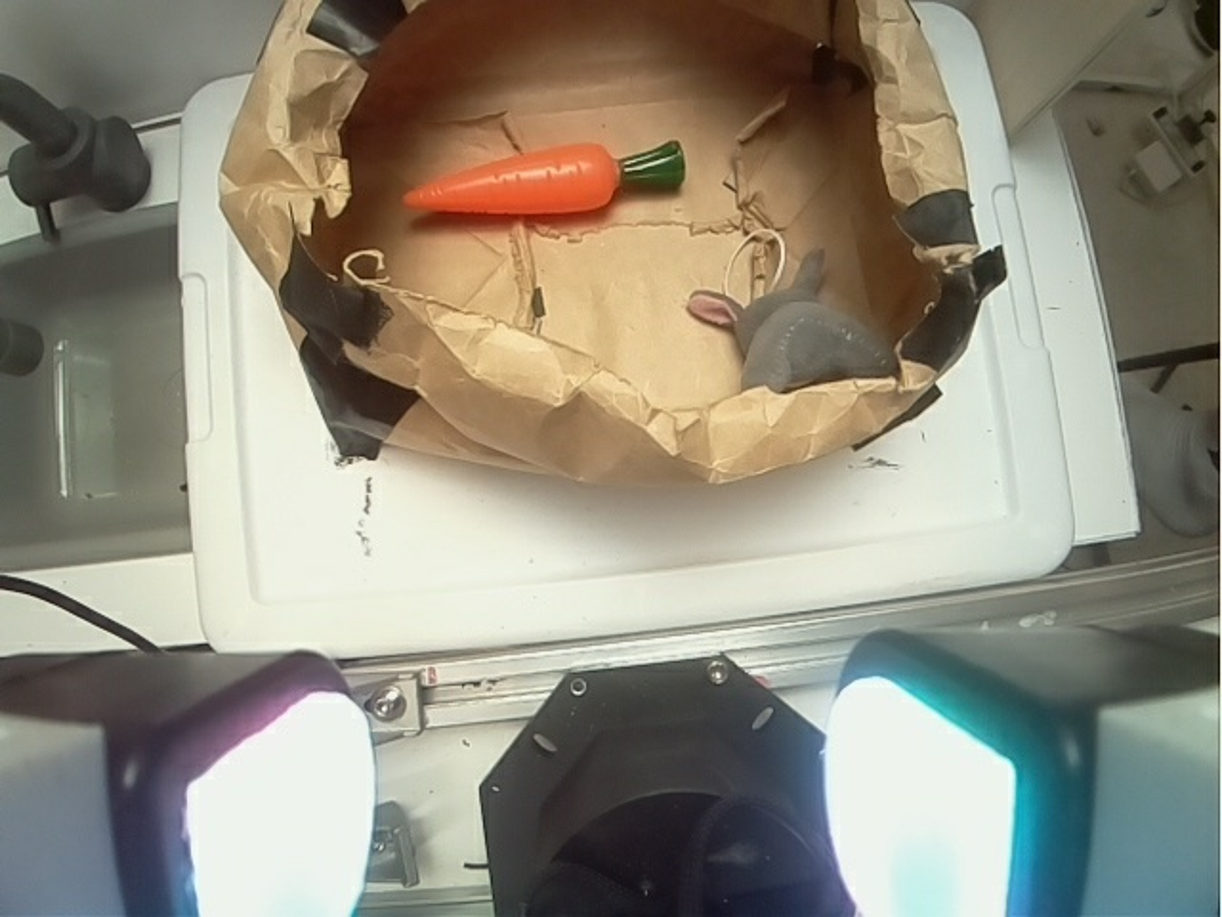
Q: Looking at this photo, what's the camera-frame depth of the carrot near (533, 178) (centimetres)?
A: 28.4 cm
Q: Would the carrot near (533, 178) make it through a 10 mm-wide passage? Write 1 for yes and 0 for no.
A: 0
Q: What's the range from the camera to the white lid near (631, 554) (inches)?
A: 11.7 in
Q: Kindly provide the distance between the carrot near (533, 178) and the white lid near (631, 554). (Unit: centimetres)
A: 17.9 cm
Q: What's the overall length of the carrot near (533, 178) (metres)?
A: 0.128 m
